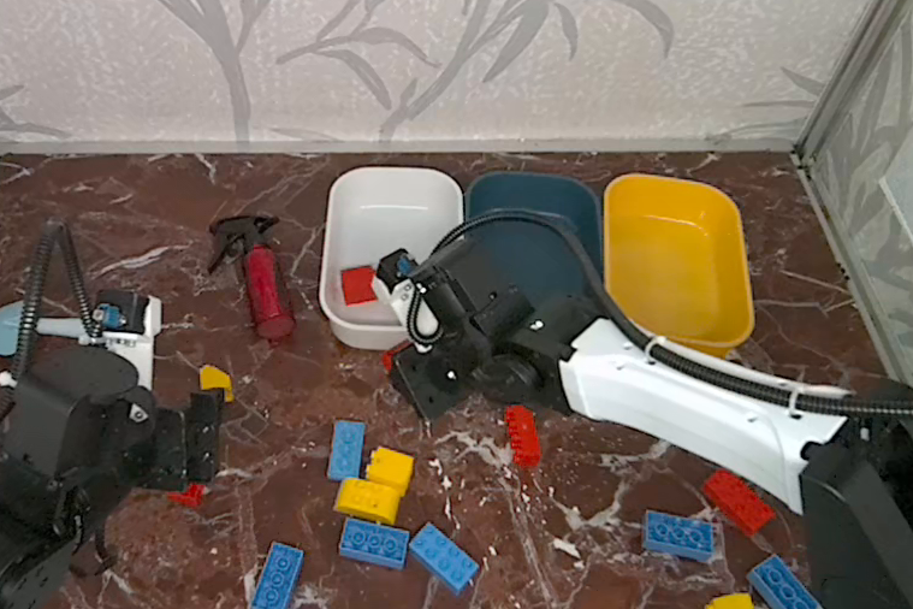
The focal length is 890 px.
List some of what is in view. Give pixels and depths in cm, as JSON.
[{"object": "yellow curved brick", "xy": [371, 500], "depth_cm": 89.2}, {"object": "yellow square brick", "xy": [386, 463], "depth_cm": 91.1}, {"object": "blue brick", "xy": [450, 563], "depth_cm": 86.0}, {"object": "blue brick centre low", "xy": [372, 542], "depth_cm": 86.3}, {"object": "blue brick", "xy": [277, 585], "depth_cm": 83.8}, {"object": "blue brick upright", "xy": [347, 445], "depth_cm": 95.0}]
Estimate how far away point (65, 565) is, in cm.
51.8
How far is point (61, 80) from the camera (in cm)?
118.8
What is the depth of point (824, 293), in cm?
108.0
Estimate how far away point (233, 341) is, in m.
1.038
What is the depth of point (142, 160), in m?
1.220
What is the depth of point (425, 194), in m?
1.103
